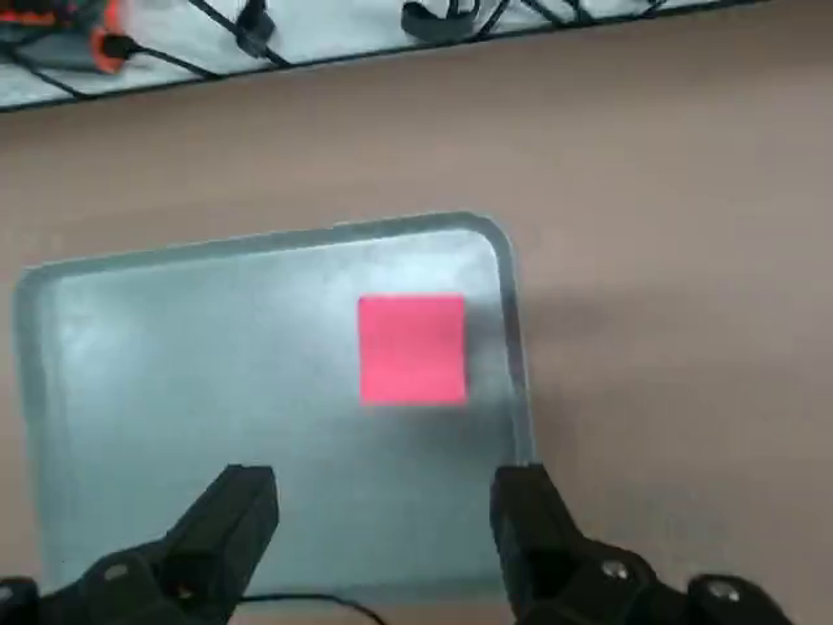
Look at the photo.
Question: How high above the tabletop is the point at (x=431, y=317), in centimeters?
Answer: 6.0

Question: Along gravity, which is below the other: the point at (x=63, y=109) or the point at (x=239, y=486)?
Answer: point at (x=63, y=109)

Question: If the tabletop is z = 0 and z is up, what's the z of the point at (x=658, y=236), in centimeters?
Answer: 0.0

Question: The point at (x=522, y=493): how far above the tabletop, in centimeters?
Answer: 21.5

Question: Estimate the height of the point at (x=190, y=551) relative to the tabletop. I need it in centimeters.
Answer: 24.5

